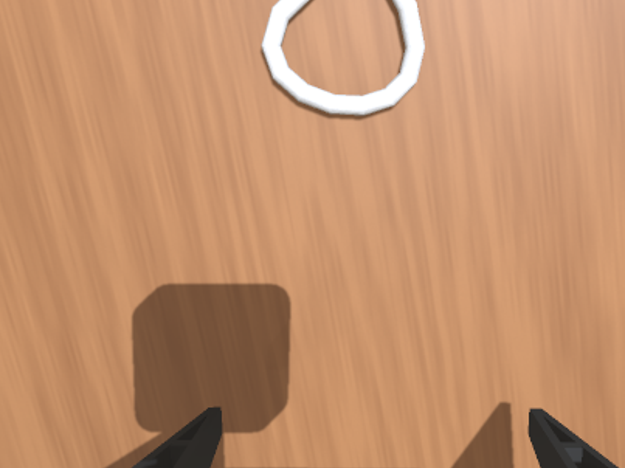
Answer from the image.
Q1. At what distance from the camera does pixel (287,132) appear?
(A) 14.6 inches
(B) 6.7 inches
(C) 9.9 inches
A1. B

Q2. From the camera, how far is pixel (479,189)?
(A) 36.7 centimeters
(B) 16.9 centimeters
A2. B

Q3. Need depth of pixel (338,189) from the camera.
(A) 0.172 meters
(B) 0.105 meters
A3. A

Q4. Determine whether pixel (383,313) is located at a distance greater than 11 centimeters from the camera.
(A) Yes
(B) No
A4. A

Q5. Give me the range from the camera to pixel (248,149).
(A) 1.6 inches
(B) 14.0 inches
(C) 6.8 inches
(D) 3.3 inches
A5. C

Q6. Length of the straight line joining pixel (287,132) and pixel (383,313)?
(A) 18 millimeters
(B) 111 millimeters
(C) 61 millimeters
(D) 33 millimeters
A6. C

